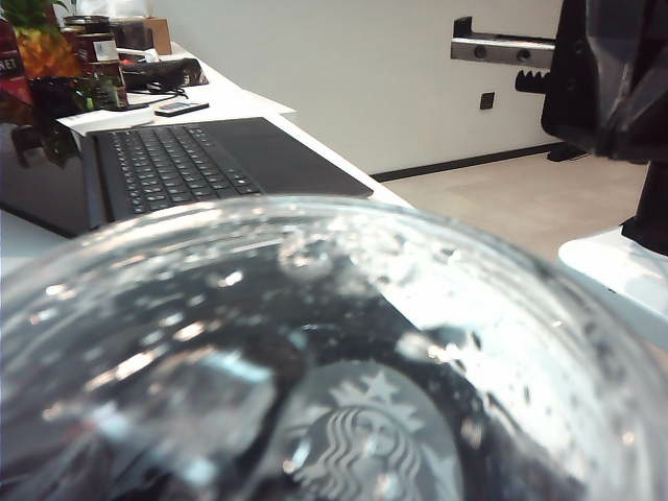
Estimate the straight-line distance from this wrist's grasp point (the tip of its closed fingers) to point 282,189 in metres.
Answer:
0.33

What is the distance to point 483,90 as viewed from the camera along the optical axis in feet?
6.68

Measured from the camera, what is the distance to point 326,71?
1.67 m

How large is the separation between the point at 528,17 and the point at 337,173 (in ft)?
5.94

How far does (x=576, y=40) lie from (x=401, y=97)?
175.7 centimetres

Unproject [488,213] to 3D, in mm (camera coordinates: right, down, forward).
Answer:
(569, -149, 1847)

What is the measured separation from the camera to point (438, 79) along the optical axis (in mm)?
1903

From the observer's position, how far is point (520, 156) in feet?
7.80

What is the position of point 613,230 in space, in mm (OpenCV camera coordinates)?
(216, -17, 382)

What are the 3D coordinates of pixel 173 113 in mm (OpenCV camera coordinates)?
(-237, -194, 666)

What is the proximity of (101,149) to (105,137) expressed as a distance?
0.05m

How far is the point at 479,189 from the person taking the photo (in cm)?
207.0

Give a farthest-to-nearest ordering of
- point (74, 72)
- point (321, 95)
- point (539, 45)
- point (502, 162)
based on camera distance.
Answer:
point (502, 162), point (321, 95), point (74, 72), point (539, 45)

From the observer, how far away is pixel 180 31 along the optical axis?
1392 millimetres

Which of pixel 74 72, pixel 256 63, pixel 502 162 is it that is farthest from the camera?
pixel 502 162

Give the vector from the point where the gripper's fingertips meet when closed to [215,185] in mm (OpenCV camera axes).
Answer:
(-102, -96, 319)

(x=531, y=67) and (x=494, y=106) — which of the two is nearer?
(x=531, y=67)

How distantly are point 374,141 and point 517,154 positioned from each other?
2.830 ft

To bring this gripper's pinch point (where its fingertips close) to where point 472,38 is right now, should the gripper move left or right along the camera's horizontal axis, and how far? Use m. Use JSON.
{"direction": "right", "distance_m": 0.072}

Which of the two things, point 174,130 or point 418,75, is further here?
point 418,75

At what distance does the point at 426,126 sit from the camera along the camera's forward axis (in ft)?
6.51

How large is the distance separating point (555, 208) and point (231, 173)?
5.703 feet

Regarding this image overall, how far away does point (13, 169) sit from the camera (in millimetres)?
343

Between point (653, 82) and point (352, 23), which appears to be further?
point (352, 23)

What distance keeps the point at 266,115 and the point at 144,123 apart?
6.34 inches

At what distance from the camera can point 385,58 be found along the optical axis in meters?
1.75
